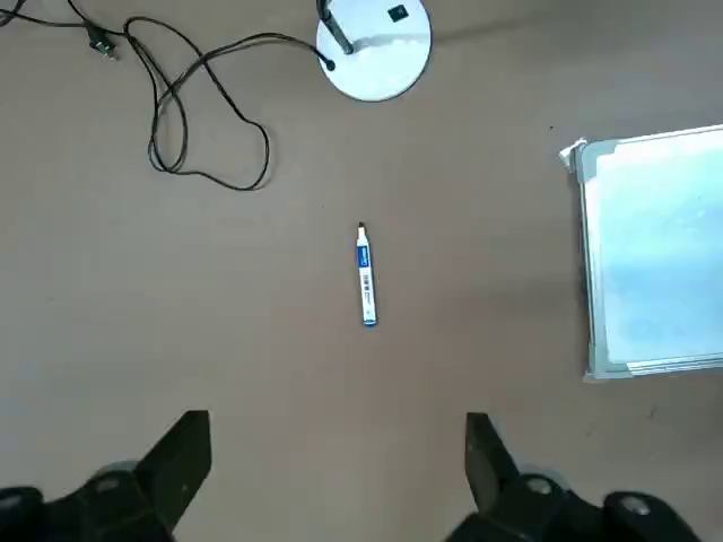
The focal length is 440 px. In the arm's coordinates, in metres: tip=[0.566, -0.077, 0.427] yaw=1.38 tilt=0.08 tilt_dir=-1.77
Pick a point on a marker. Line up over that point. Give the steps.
Marker: at (364, 278)
Where the gripper would land: (387, 275)
Error right in the image ≈ -0.029 m
Error up in the image ≈ -0.004 m
Image right, in the arm's axes = (cos(yaw), sin(yaw)) = (cos(1.38), sin(1.38)) = (0.190, 0.982)
Image up, in the arm's axes = (-sin(yaw), cos(yaw)) = (-0.982, 0.190)
Move = error right × image right + error up × image up = -0.029 × (0.190, 0.982) + (-0.004) × (-0.982, 0.190) = (-0.002, -0.029) m
New position = tip + move = (0.566, -0.077) + (-0.002, -0.029) = (0.564, -0.106) m
Distance to move = √((-0.002)² + (-0.029)²) = 0.029 m
Lined up already (within 0.02 m)? 0.029 ≥ 0.02, so no
